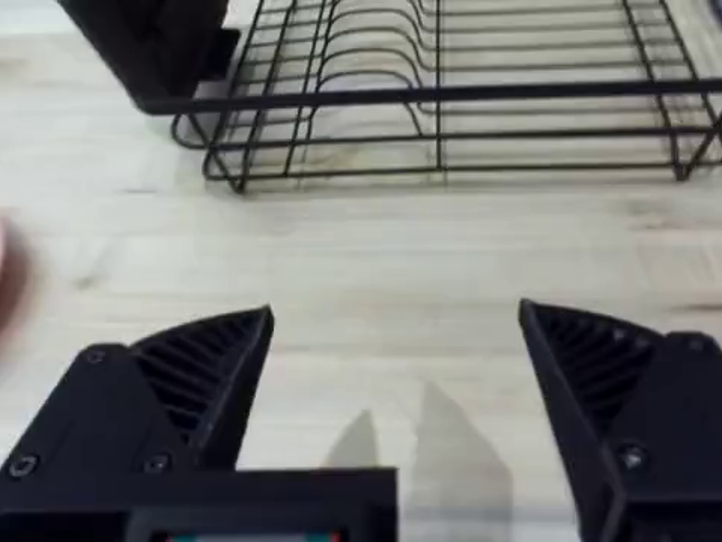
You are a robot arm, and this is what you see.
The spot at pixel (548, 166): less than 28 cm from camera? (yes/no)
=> no
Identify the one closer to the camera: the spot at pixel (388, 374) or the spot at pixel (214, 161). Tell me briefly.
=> The spot at pixel (388, 374).
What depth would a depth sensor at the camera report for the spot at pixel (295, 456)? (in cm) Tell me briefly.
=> Close to 30.2 cm.
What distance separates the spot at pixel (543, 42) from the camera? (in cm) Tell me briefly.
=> About 47.4 cm.
